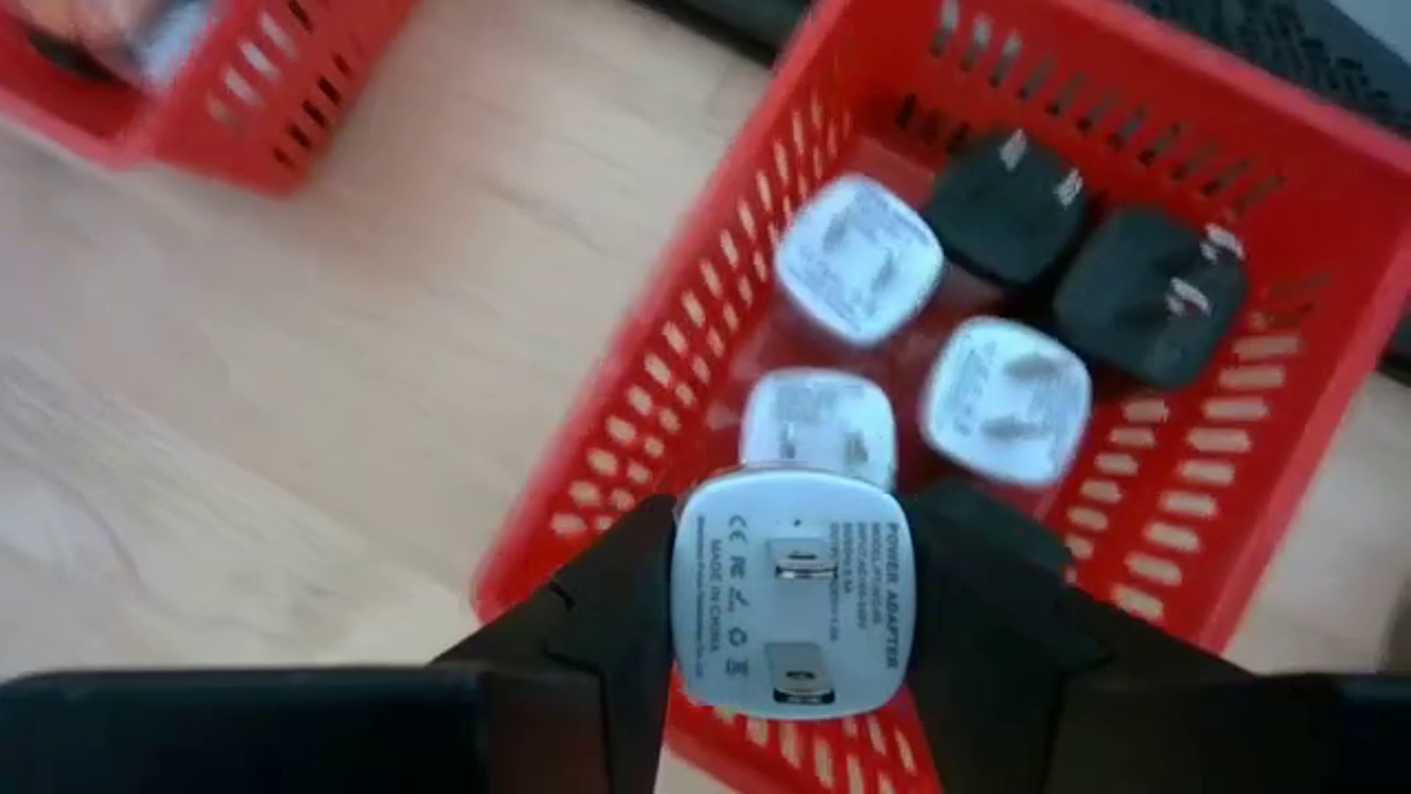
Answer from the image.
Would the camera flash's light be weaker by the time it reached the plug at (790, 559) than at the white charger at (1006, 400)? Answer: no
If they were exactly equal in size, which would fill less of the frame: the white charger or the plug? Answer: the white charger
With image rows numbered from the top starting at zero, is the row number of the white charger smaller than that of the plug? Answer: yes
Does the right side of the frame lie nearer to the white charger than the left side does? Answer: yes
If the photo were cut along a vertical line running between the white charger and the plug, which piece would hold the plug, the left or right one? Answer: left
